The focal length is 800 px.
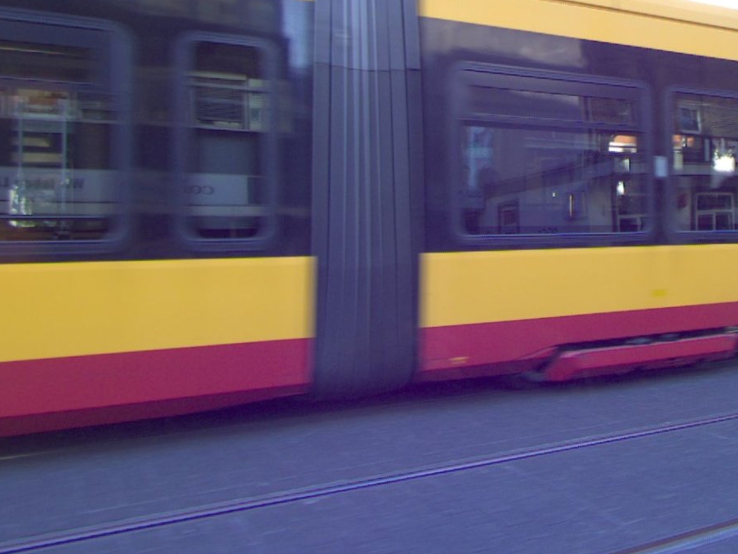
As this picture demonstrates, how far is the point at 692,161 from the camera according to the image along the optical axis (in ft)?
21.7

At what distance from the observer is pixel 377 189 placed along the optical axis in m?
5.52

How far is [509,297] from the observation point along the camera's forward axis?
19.5 ft

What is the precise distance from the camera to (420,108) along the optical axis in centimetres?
566

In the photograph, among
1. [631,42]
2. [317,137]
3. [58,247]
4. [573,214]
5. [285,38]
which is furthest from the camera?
[573,214]

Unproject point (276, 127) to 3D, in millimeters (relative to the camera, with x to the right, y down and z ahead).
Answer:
(-576, -924, 5325)

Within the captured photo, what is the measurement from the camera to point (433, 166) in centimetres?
583

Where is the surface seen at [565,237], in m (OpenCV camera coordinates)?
(1.50, -0.28, 6.05)

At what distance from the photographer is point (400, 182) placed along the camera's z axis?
5648 millimetres

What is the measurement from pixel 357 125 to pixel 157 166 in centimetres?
263

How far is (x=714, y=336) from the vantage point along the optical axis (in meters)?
6.74

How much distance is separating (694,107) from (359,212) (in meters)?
3.25

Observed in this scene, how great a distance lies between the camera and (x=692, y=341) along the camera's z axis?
21.7 ft

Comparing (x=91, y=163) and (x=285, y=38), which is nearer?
(x=285, y=38)

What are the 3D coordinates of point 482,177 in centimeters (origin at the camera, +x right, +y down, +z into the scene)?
(85, -71, 596)

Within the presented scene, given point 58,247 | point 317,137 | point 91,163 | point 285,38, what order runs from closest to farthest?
point 58,247 → point 285,38 → point 317,137 → point 91,163

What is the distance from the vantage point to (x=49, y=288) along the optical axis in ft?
16.0

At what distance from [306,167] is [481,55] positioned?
58.2 inches

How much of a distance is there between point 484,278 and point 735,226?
2.58 m

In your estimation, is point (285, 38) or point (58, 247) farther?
point (285, 38)

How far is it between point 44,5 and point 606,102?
6.02 m

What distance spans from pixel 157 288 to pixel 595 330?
324cm

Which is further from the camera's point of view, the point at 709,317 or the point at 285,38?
the point at 709,317
